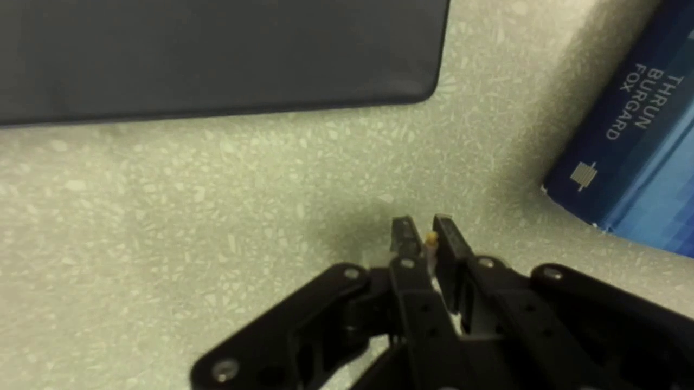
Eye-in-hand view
Query: Where along the depth axis is the point at (195, 260), counting from the camera? Report lengths in centimeters.
Result: 18.0
Query: Is the camera more than 22 cm away from the point at (301, 342)? Write 1 for yes and 0 for no.
Result: 0
Query: Which of the point at (465, 59) and the point at (44, 28) is the camera farther from?
Result: point at (465, 59)
Query: Depth of the point at (122, 27) from the viewer? Report lengths in centimeters.
Result: 12.0
Query: How far are the point at (195, 260) and the point at (391, 359) from each other? Report lengths in centimeters.
Result: 12.0
Query: Check: the point at (391, 359) nearer than 4 cm to camera? Write 1 for yes and 0 for no.
Result: 0
